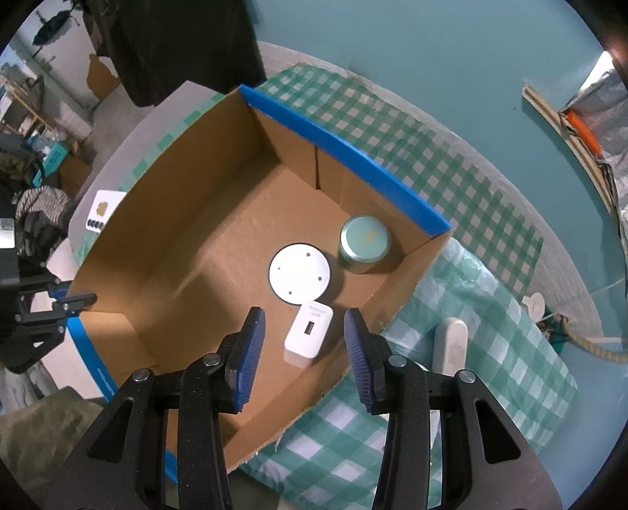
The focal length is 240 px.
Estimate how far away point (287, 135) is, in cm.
21.1
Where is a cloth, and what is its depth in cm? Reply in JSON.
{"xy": [491, 322], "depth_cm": 22.5}
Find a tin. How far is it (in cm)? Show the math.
Pixel: (364, 243)
Edge pixels: (339, 242), (389, 247)
Apparent span = √((389 − 339)² + (247 − 242)²) = 50 px
Actual span ≈ 4.2 cm
Distance = focal length × actual span ÷ apparent span = 240 × 4.2 ÷ 50 = 20.2 cm
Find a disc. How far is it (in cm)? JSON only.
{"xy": [299, 273], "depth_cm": 22.6}
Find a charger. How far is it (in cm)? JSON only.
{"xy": [308, 334], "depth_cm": 18.7}
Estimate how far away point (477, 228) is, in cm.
58.5
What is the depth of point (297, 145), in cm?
21.6
